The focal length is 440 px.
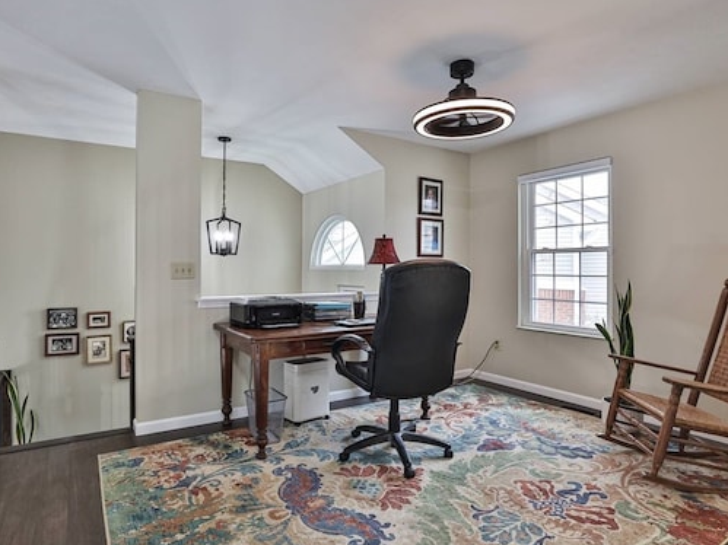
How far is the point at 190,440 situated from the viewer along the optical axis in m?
2.90

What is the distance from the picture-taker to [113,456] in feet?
8.60

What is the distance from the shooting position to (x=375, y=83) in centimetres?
305

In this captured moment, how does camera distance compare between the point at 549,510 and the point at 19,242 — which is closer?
the point at 549,510

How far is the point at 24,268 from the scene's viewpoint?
402 centimetres

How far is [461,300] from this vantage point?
8.37ft

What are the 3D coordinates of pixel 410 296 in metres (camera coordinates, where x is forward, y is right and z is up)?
(2.38, 0.24, -0.13)

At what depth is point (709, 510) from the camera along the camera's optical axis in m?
2.16

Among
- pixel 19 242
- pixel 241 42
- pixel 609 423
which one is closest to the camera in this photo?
pixel 241 42

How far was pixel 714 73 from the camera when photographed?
9.55 ft

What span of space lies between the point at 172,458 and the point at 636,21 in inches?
137

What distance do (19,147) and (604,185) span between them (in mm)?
5178

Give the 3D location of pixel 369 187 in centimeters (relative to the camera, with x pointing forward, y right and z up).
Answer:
(442, 5, 85)

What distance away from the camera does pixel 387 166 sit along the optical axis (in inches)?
166

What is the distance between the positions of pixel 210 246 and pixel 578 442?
3682mm

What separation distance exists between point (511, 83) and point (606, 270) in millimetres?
1696

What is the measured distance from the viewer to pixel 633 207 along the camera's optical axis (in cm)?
347

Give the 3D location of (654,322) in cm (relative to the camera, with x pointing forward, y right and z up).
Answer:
(337, 213, -37)

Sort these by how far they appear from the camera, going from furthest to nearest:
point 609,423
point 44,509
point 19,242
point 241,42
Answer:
point 19,242 > point 609,423 > point 241,42 > point 44,509

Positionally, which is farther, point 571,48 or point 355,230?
point 355,230

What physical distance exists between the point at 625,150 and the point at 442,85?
5.17ft

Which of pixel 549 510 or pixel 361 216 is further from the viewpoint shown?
pixel 361 216

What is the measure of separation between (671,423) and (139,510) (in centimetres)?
269
